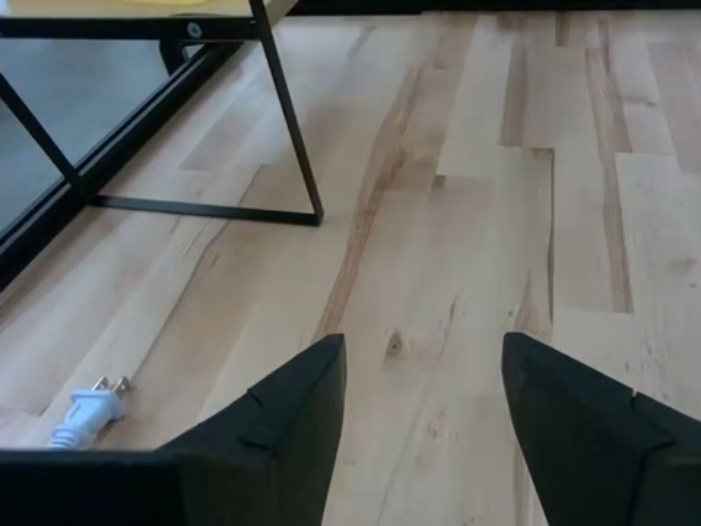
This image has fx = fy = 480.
Is the white plug seen at (98, 408) left or right of the gripper, and by how much?
[a] 15.3 cm to the right
[b] 15.3 cm to the left
b

In the approach direction, what's the distance between the fingertips and the white plug seen at (98, 408)?
[a] 21.6 cm
[b] 9.9 cm
b

How much should the hand move up or down, in its own frame, to line up with the white plug seen at (98, 408)?
[a] 9.1 cm up
[b] 9.1 cm down
b

